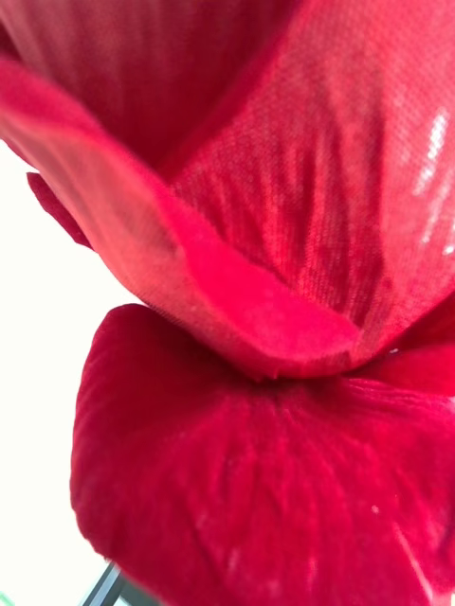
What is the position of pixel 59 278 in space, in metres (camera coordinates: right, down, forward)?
(-0.212, -0.031, 0.472)

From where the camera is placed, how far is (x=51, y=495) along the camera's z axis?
16.51 inches

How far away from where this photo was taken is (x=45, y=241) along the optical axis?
45.9cm

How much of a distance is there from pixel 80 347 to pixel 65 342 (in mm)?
26

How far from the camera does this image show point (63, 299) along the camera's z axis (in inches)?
18.69

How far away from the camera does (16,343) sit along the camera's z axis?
0.403 metres

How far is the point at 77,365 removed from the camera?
48.1cm

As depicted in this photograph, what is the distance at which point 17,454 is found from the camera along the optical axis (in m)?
0.386

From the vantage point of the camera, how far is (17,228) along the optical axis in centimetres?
42.3

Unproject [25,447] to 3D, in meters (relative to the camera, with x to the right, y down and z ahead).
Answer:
(-0.215, 0.155, 0.395)

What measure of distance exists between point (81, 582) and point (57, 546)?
0.067m

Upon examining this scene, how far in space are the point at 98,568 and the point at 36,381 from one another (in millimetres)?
260

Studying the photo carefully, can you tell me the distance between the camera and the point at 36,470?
40.5 centimetres

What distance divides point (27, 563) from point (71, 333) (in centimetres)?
25.1

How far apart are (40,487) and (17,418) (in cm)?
8.3

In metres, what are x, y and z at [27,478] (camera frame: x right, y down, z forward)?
(-0.212, 0.188, 0.393)

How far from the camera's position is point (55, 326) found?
45.6 cm
